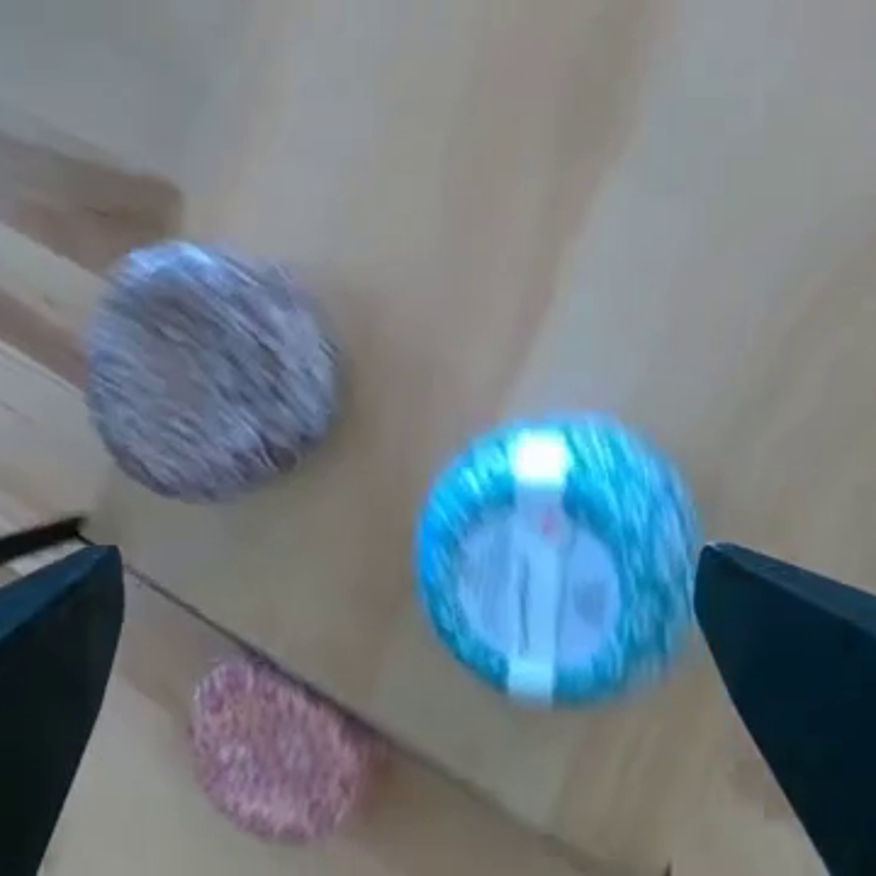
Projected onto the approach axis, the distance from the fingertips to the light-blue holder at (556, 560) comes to 3.7 cm.
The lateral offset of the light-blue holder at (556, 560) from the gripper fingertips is 2.9 cm to the right.
